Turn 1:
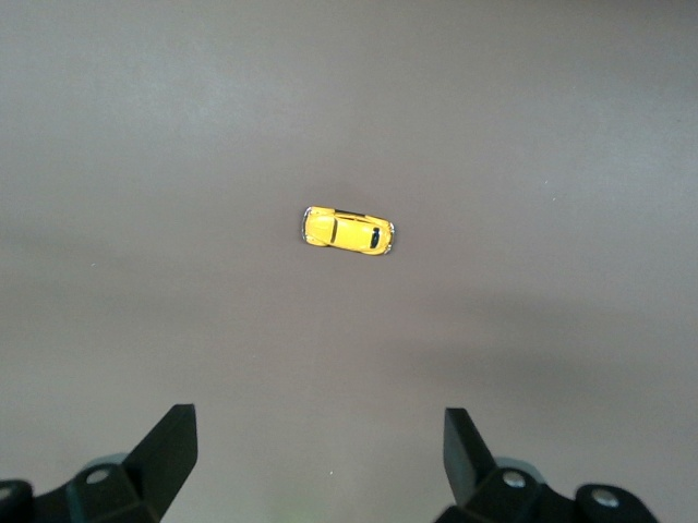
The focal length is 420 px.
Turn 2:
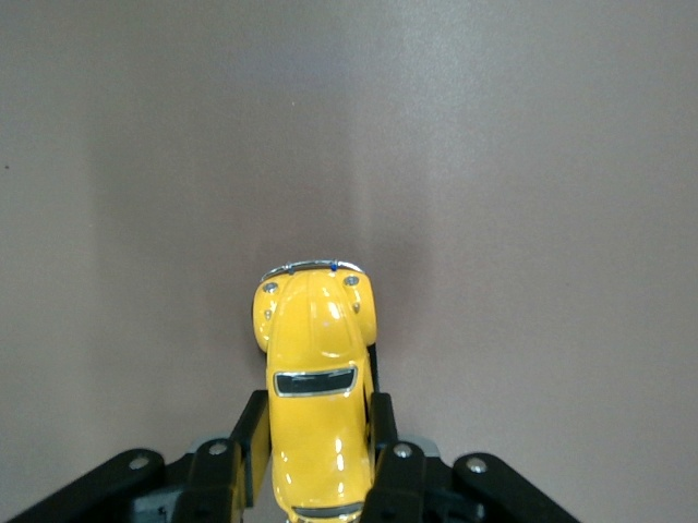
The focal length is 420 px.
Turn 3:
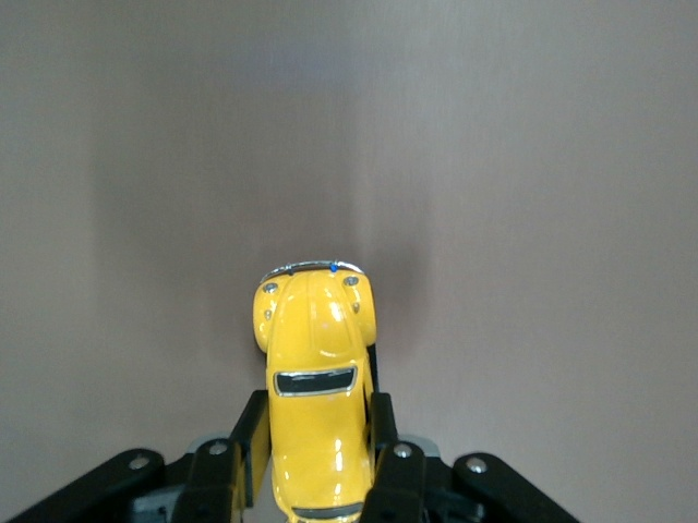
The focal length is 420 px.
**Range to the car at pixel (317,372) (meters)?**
0.147 m

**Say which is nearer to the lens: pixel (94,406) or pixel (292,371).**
Pixel (292,371)

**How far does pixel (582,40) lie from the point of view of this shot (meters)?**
0.173 m

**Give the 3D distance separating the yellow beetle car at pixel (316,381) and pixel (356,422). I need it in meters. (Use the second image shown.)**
0.020 m

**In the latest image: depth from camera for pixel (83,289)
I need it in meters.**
0.178 m

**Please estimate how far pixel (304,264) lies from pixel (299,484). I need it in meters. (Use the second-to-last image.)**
0.081 m

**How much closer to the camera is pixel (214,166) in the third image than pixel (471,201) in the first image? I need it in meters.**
0.350 m

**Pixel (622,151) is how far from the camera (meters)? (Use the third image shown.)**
0.176 m

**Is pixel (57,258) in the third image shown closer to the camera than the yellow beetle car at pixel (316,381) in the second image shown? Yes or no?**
No

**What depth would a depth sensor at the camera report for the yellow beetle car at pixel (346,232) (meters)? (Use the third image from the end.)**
0.502 m

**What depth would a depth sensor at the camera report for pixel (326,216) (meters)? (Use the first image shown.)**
0.505 m

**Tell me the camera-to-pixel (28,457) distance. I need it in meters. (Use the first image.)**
0.619 m

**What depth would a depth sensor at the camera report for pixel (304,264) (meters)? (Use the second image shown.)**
0.171 m

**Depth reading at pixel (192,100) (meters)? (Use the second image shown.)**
0.175 m

